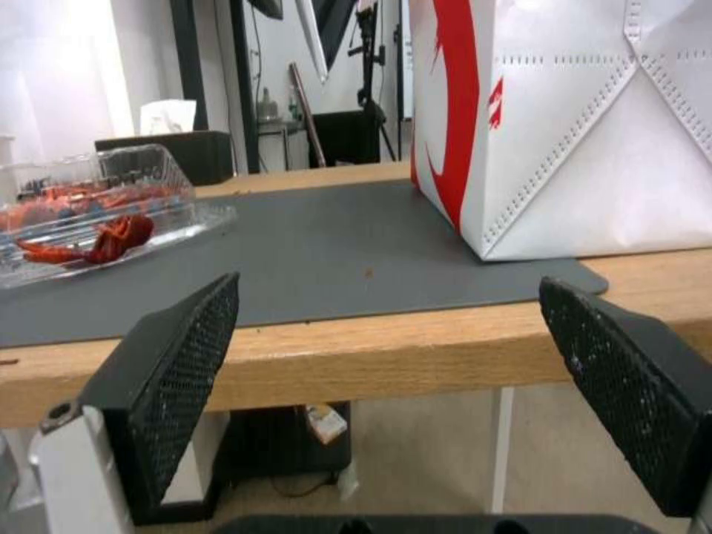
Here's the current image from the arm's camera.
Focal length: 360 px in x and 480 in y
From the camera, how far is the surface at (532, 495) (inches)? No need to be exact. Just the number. 41
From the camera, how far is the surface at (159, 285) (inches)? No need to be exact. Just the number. 10
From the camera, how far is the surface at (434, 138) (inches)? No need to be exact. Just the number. 12
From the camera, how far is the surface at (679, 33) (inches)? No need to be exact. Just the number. 8
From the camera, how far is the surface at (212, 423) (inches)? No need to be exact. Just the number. 47
